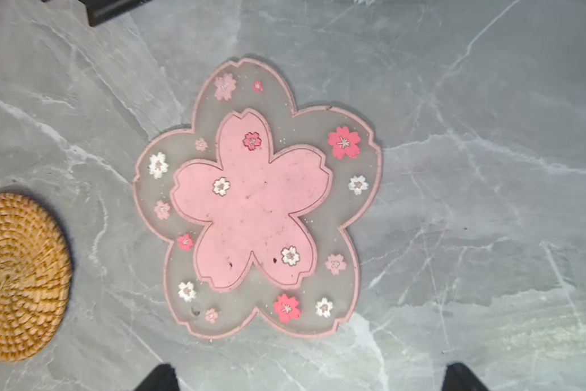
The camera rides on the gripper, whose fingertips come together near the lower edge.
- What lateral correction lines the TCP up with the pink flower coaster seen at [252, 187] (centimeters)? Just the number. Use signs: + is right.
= -3.1
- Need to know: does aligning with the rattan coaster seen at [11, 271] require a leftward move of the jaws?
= Yep
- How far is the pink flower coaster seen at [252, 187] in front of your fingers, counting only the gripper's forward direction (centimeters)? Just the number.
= 13.3
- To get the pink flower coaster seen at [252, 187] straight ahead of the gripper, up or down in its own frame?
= down
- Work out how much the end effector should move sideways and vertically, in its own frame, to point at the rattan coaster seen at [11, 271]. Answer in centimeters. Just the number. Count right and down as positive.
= [-20.2, 9.2]
